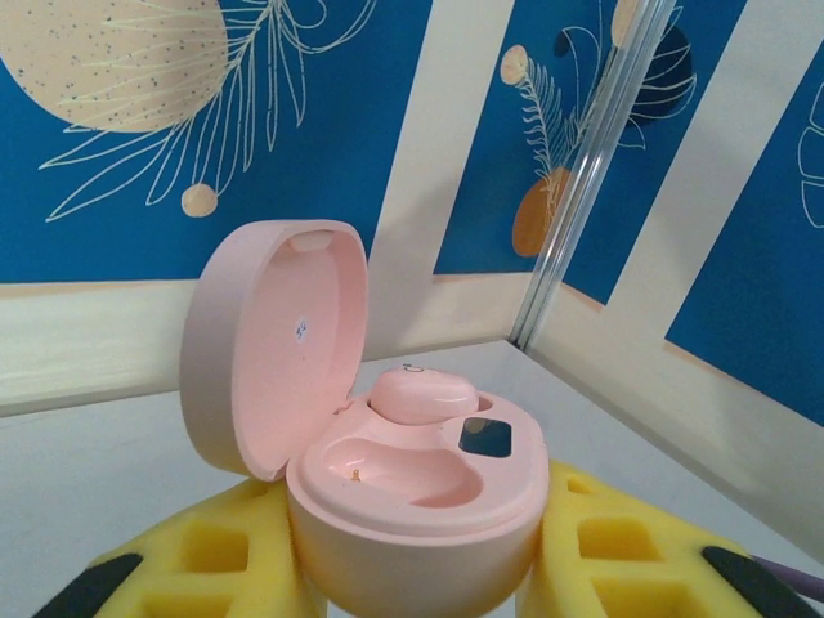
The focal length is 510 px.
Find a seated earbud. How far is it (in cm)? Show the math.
Pixel: (410, 395)
Opposite edges: (371, 395), (477, 395)
Apparent size = 477 - 371 = 106 px
Real size ≈ 2.0 cm
Distance = focal length * real size / apparent size = 510 * 2.0 / 106 = 9.6 cm
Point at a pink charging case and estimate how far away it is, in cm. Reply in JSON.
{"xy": [419, 477], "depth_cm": 7.7}
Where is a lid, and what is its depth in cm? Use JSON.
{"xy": [276, 321], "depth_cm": 8.3}
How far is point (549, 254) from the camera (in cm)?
92.2
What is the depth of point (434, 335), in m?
0.84
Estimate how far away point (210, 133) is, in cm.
48.9
